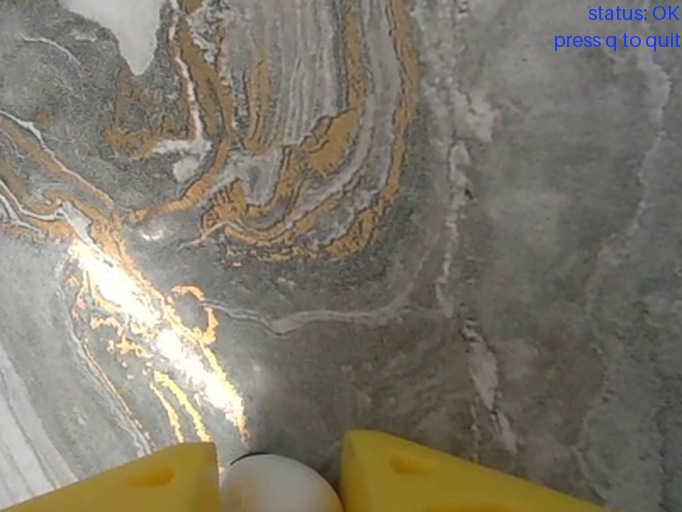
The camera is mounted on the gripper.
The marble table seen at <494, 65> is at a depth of 3 inches.
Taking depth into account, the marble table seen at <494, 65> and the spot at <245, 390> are 2 inches apart.
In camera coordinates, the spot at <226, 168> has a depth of 4 inches.
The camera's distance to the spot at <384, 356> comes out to 4 inches.
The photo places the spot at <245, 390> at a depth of 4 inches.
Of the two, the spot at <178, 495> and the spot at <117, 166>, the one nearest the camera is the spot at <178, 495>.
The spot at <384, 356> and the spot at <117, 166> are 2 inches apart.
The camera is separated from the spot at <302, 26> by 4 inches.
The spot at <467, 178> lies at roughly 3 inches from the camera.
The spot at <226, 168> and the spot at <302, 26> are 1 inch apart.
